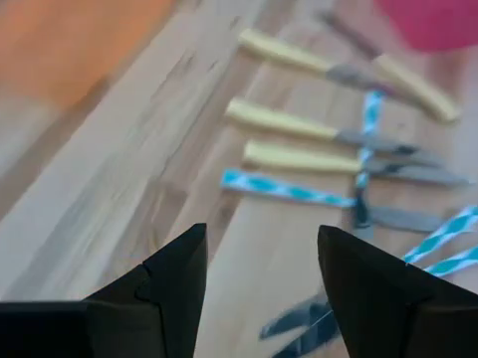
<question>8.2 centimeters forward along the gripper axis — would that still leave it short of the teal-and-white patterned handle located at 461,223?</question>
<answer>yes</answer>
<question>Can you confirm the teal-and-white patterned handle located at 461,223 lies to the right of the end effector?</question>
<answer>yes</answer>
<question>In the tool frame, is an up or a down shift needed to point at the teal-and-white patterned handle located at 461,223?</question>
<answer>down</answer>
